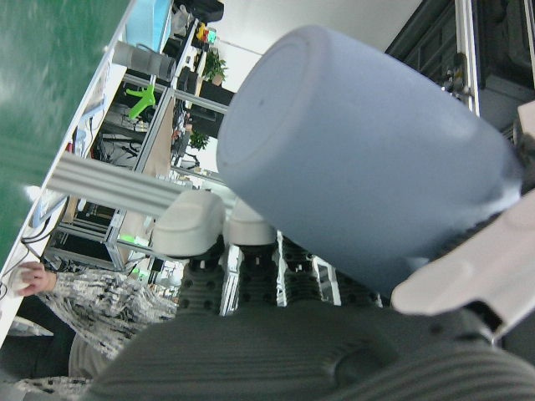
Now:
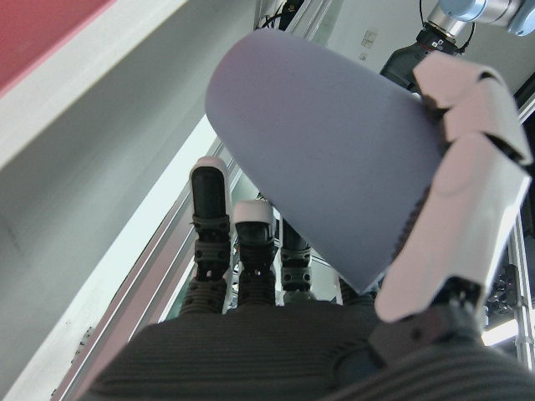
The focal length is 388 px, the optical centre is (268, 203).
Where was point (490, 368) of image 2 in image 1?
on the gripper
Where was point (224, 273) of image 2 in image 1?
moved
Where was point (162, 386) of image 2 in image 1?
on the gripper
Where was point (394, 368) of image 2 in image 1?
on the gripper
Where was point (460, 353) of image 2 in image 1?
on the gripper
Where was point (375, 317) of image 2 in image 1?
on the gripper
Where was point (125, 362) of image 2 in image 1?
on the gripper
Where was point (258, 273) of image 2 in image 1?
moved
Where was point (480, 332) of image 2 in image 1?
on the gripper
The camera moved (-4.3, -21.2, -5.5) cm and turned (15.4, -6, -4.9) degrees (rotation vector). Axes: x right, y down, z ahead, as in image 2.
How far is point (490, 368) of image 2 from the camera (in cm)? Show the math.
Match in image 1: it moves with the camera, so can't triangulate
Estimated depth ≈ 6.6 cm
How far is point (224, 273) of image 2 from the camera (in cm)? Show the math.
Match in image 1: it moved, so can't triangulate
Estimated depth ≈ 18.5 cm
